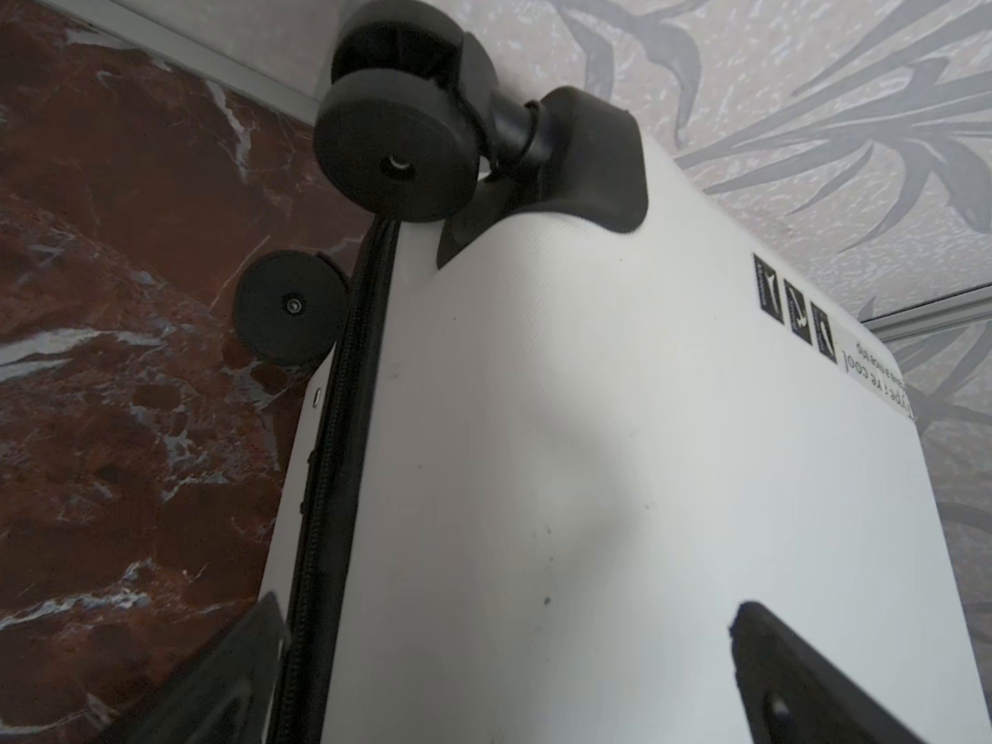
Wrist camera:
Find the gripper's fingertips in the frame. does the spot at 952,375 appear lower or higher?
higher
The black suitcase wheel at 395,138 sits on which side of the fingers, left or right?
left
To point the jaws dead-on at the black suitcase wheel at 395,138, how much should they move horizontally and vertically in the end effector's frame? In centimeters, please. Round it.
3 centimeters left, then 8 centimeters up
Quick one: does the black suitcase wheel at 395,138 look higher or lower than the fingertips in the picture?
higher
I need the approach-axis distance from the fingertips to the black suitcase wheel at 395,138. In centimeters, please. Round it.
11 centimeters
